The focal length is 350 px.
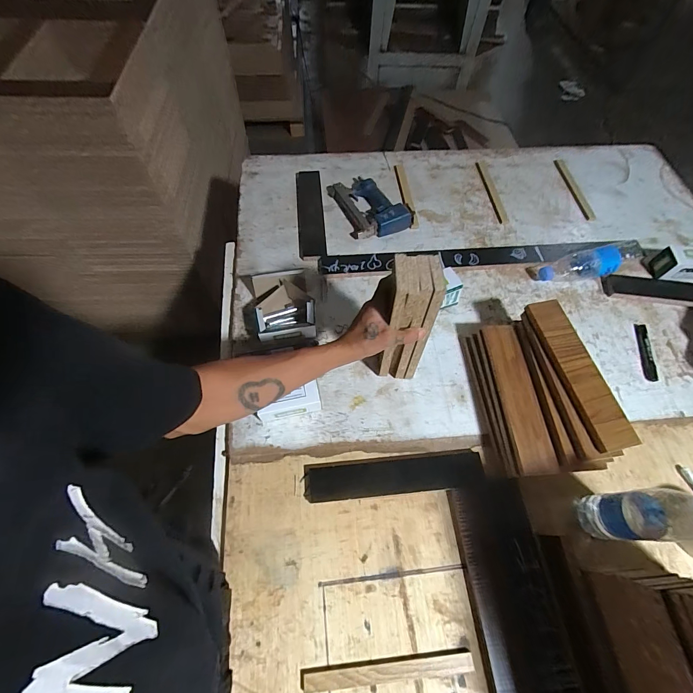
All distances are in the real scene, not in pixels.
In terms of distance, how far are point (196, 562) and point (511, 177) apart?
3.789 ft

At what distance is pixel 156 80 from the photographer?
907 millimetres

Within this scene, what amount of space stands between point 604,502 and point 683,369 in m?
0.416

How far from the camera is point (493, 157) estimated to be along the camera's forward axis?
3.411 feet

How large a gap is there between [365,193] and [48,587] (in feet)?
3.073

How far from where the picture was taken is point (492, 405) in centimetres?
63.8

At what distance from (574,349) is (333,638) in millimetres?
599

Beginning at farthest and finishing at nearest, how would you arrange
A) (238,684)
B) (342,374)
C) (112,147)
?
(112,147) → (342,374) → (238,684)

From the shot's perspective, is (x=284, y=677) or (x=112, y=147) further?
(x=112, y=147)

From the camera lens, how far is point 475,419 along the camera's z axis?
65.4 cm

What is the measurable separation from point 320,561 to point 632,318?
2.696ft

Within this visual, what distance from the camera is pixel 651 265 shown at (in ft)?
2.726

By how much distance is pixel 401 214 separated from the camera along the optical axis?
2.780 ft

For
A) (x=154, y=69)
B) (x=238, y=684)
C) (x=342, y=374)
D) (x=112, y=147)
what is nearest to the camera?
(x=238, y=684)

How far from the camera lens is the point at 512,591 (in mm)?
529

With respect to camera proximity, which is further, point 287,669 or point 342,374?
point 342,374

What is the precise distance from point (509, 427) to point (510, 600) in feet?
0.847

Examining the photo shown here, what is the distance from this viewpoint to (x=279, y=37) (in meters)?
2.158

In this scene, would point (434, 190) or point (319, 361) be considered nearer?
point (319, 361)

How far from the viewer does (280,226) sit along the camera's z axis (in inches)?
34.38

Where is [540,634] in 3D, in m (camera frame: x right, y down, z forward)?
(0.281, 0.419, 0.505)

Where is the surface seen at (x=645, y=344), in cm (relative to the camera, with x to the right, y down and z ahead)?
(64.0, -0.5, 74.2)

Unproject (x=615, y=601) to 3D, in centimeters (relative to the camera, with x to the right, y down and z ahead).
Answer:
(33.6, 31.9, 43.4)
